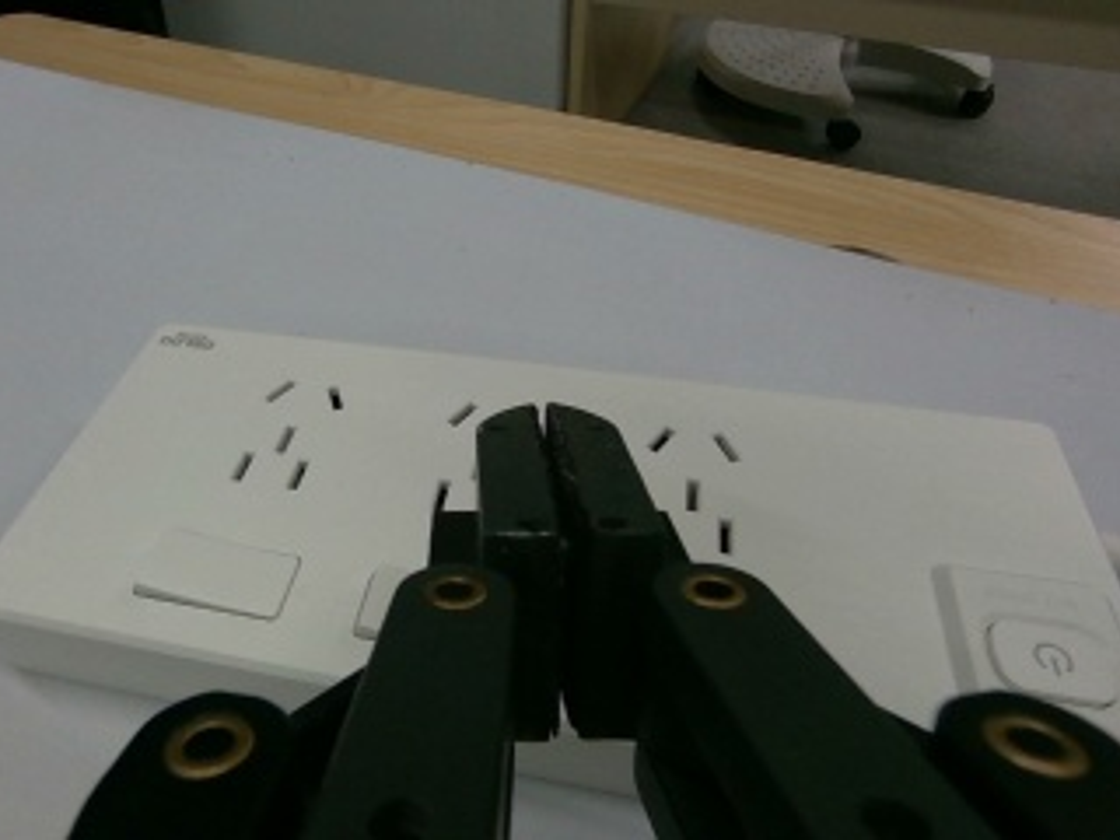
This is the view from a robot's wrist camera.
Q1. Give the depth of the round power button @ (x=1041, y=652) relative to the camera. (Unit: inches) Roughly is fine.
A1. 5 in

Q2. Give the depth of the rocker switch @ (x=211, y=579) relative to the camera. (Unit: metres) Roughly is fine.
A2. 0.14 m

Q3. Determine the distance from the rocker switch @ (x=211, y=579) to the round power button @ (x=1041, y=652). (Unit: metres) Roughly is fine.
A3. 0.14 m

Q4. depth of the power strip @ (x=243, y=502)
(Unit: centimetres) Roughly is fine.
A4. 16 cm

